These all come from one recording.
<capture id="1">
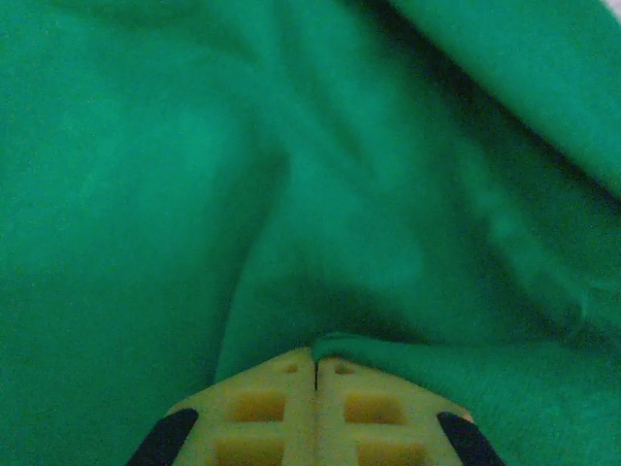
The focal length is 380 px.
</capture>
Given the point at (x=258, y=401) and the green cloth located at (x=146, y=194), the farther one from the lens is the green cloth located at (x=146, y=194).
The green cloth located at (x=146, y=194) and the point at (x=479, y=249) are 10 centimeters apart.
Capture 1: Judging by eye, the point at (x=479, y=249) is 10 centimeters from the camera.
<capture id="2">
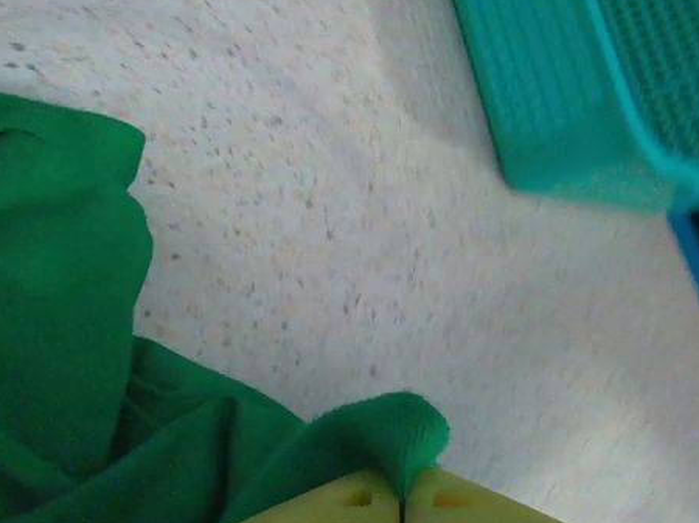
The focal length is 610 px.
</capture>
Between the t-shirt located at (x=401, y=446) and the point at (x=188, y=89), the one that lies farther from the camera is the point at (x=188, y=89).
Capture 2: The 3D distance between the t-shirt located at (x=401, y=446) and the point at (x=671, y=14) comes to 56 centimeters.
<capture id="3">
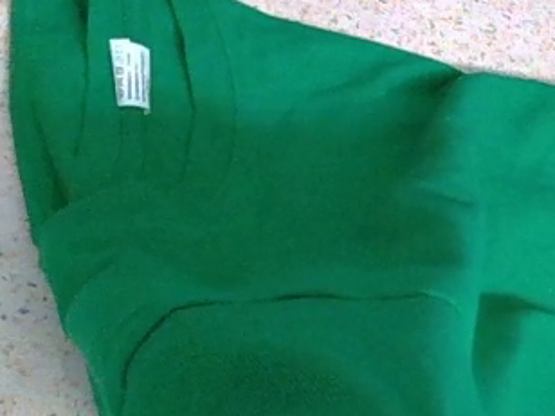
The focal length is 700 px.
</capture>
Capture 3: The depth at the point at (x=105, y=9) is 35 centimeters.
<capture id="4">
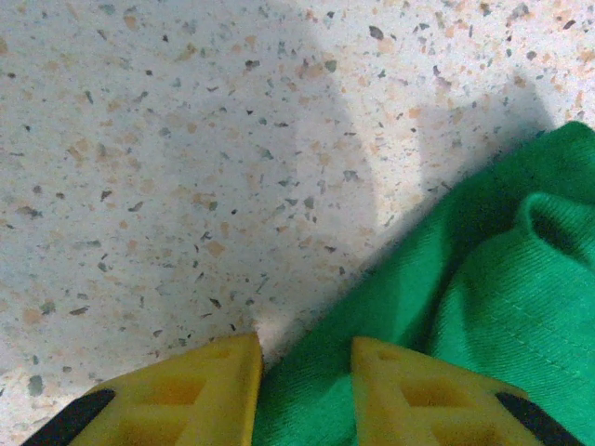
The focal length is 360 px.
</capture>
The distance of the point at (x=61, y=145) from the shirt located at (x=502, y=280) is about 10 centimeters.
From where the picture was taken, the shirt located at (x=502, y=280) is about 8 centimeters away.
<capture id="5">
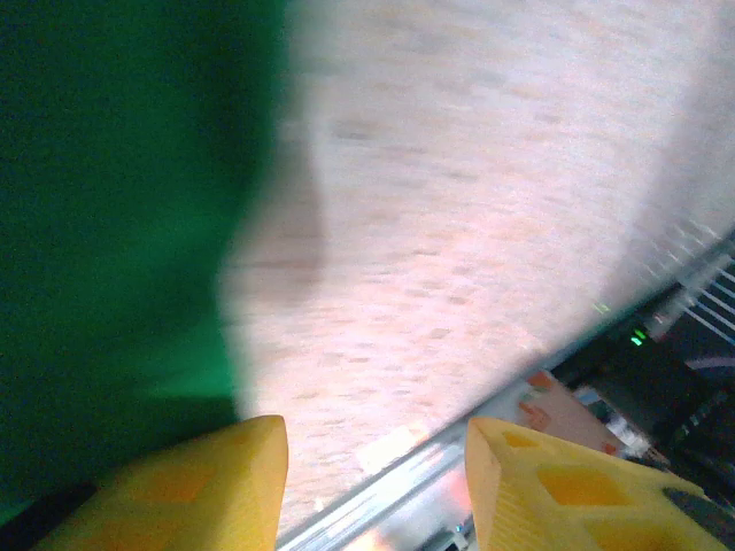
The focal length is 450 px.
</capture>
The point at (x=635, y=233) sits 21 centimeters from the camera.
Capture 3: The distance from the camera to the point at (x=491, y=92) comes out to 40 centimeters.
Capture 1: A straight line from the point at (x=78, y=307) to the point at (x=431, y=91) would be 12 centimeters long.
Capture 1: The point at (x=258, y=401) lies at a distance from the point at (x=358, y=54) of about 10 centimeters.
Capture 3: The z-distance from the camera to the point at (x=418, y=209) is 33 centimeters.
